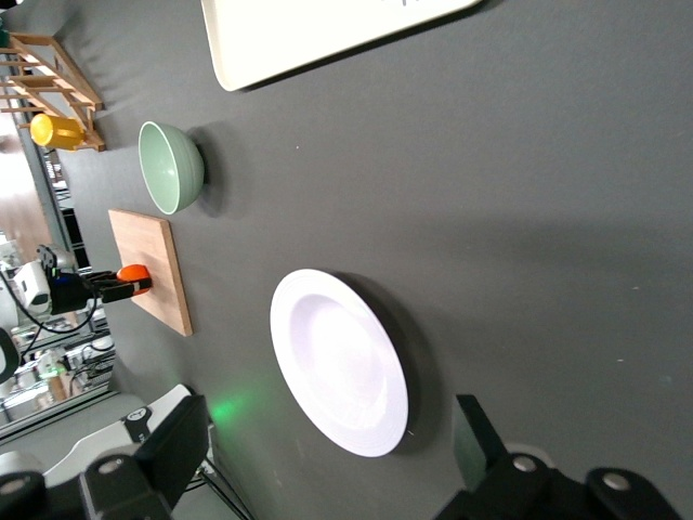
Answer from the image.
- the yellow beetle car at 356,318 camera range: no yellow beetle car visible
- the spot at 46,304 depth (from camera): 30.2 in
